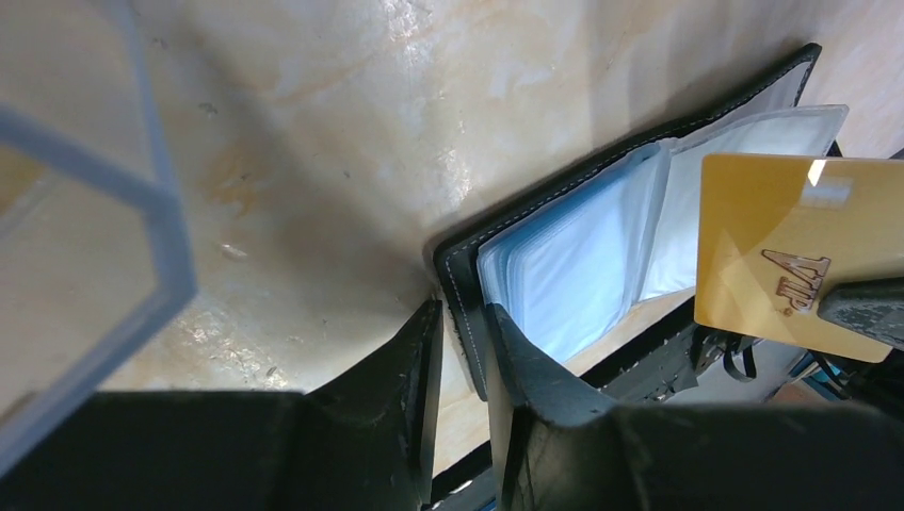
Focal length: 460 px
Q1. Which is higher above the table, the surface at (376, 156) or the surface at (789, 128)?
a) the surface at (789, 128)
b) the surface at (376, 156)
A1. a

